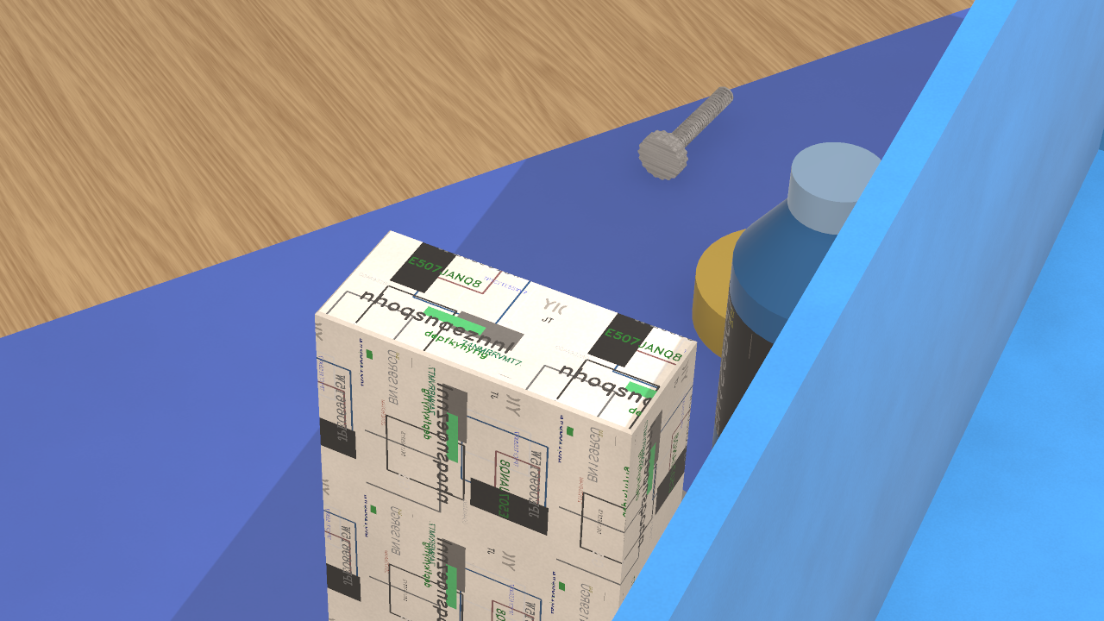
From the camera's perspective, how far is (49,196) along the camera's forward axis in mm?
2212

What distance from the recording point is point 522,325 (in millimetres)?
594

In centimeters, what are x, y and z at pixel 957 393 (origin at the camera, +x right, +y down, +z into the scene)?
(13.3, 2.7, 77.9)

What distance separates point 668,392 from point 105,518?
0.274 meters

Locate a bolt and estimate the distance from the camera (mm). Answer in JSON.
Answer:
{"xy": [671, 147], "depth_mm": 919}

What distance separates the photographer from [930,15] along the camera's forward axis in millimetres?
2478

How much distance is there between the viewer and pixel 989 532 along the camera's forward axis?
79.3 cm

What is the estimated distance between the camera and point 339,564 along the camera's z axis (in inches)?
25.80

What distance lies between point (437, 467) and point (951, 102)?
16.1 cm

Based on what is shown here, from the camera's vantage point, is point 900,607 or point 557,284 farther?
point 557,284

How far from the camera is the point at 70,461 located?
2.649 ft

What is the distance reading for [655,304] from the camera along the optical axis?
0.877 metres

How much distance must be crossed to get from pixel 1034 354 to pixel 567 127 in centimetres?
147.9

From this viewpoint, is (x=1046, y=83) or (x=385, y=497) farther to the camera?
(x=1046, y=83)

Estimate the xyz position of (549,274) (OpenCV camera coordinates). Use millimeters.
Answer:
(-1, -13, 888)

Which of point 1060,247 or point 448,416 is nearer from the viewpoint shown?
point 448,416

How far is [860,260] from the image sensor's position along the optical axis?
55.9 cm

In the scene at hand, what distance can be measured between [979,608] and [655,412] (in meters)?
0.230
